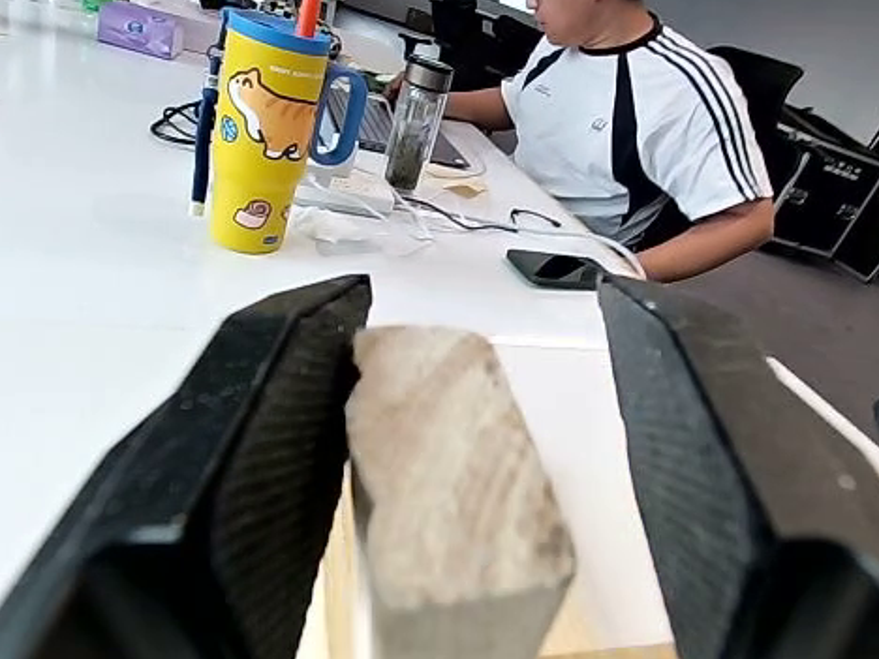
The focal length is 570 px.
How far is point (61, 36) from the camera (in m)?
0.99
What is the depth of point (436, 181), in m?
0.92
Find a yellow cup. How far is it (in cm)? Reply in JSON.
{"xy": [275, 72], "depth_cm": 47.7}
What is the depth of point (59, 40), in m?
0.96
